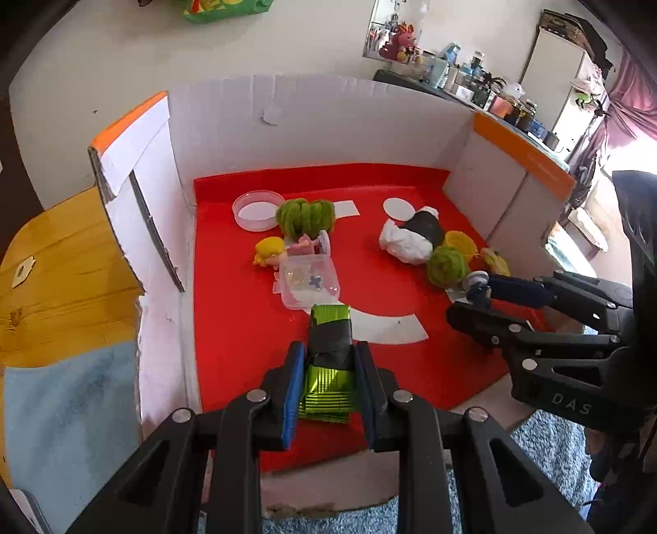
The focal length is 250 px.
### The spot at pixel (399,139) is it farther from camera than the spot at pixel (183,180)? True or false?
True.

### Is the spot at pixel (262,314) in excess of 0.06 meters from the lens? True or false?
True.

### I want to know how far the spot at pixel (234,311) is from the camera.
It's about 0.141 meters away.

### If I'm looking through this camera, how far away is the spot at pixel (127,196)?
0.075 meters, roughly.

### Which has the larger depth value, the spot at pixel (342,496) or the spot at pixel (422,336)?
The spot at pixel (422,336), by depth.

